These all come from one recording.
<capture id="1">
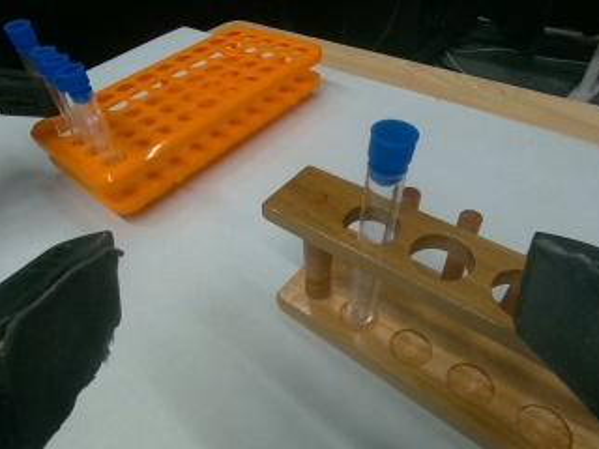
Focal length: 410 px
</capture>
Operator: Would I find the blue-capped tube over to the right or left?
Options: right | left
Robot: left
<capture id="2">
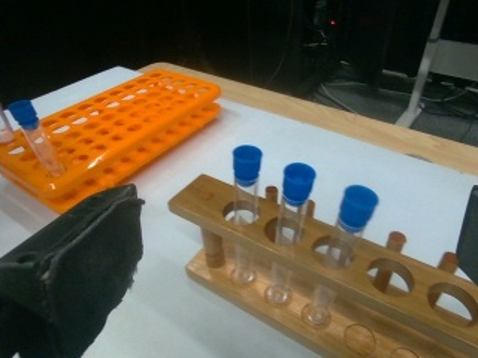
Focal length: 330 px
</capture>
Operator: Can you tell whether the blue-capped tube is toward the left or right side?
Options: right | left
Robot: right
